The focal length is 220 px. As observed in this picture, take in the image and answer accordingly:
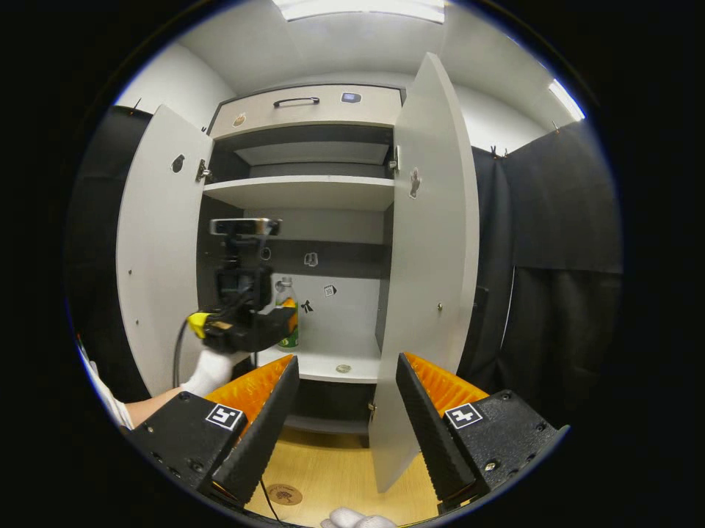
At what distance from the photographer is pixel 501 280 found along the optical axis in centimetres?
96.2

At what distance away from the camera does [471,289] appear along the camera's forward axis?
0.167 m

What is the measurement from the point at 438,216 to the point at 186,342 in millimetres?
592

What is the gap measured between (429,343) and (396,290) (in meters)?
0.192

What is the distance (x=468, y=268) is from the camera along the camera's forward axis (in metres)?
0.167

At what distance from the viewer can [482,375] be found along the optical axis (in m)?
0.954

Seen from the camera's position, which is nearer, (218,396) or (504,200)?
(218,396)

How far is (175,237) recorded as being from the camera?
370mm

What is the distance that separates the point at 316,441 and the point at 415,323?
1.883ft

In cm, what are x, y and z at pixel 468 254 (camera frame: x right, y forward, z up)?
(9.7, 16.6, 1.1)

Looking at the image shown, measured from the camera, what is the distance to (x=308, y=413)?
0.467 m

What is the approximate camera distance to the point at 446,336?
180mm

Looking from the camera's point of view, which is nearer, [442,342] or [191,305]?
[442,342]

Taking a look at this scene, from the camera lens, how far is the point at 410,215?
340mm

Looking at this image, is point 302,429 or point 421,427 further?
point 302,429

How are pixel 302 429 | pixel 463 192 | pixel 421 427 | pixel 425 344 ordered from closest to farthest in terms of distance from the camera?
1. pixel 421 427
2. pixel 463 192
3. pixel 425 344
4. pixel 302 429

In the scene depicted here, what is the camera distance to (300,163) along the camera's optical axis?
706 millimetres

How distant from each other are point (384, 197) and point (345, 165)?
0.960 feet

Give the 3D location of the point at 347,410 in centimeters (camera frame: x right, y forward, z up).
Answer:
(-0.8, 49.3, -46.4)

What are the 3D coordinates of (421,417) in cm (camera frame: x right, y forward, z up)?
(3.6, 7.8, -8.4)

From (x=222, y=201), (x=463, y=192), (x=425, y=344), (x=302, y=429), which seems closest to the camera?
(x=463, y=192)

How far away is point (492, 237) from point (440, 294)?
101.1cm

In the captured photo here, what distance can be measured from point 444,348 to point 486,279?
98.7 centimetres
